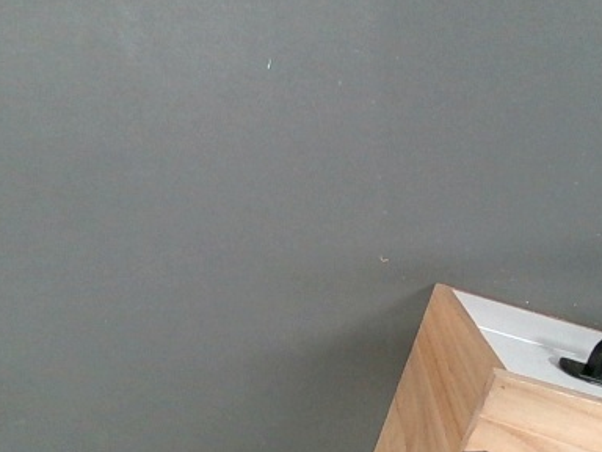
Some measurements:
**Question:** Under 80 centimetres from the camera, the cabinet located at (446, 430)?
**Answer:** Yes

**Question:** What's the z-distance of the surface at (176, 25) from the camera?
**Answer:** About 54.3 centimetres from the camera.

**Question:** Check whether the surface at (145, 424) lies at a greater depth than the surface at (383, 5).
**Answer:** Yes

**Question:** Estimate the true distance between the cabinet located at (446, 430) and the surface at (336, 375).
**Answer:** That's roughly 18.7 centimetres.

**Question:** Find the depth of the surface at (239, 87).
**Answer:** Around 55.1 centimetres.

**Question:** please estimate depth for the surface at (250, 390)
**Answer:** The camera is 60.9 centimetres from the surface at (250, 390).

